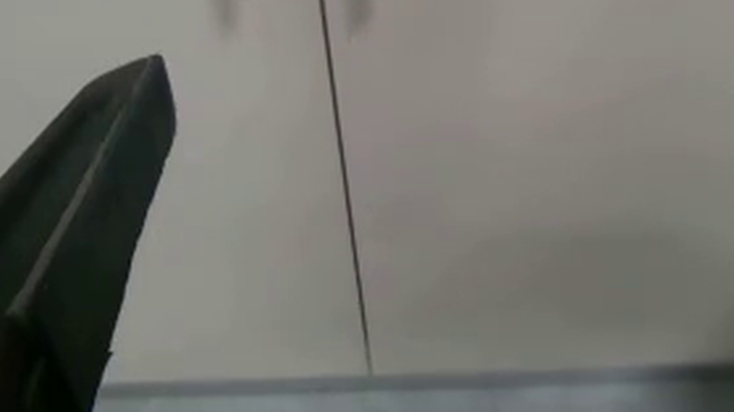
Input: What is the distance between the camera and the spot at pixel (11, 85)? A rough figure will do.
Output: about 532 mm
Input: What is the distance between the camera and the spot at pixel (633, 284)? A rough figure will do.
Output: about 679 mm
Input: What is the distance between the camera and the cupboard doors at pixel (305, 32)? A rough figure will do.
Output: about 495 mm
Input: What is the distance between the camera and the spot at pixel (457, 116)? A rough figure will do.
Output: about 545 mm
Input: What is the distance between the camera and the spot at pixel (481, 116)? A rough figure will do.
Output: about 545 mm
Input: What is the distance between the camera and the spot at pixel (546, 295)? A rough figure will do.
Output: about 687 mm
